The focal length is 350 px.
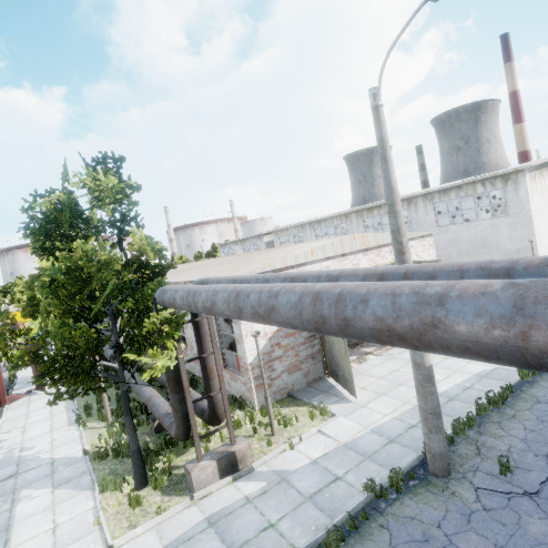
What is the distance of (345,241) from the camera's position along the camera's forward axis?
15.9 metres

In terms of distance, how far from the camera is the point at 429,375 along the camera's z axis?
814cm

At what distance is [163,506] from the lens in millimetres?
9232

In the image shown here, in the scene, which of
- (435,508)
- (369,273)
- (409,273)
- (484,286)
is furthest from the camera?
(435,508)

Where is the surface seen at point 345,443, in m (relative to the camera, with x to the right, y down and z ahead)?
(2.04, 4.80, 10.39)

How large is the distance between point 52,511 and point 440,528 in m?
9.64

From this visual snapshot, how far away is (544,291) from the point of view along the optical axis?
2.09m

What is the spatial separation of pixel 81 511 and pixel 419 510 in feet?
27.5

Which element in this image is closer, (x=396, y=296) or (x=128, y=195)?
(x=396, y=296)

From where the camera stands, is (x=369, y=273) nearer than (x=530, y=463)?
Yes

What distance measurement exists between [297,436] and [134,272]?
6938 mm

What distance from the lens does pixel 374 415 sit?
1158 cm

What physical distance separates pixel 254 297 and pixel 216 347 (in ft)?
18.5

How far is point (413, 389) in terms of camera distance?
12.8m

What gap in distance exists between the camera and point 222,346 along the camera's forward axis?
15497mm

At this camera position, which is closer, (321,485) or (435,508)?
(435,508)

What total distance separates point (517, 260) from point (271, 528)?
760cm

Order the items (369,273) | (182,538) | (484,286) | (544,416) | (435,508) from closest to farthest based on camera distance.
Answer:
(484,286), (369,273), (435,508), (182,538), (544,416)

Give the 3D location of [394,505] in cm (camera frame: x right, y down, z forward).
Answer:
(257, 491, 784)

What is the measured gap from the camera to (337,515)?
7871mm

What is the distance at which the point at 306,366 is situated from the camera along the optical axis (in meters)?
14.8

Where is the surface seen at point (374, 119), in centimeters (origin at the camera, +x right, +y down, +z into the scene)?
(228, -352, 785)

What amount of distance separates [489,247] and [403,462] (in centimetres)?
2286
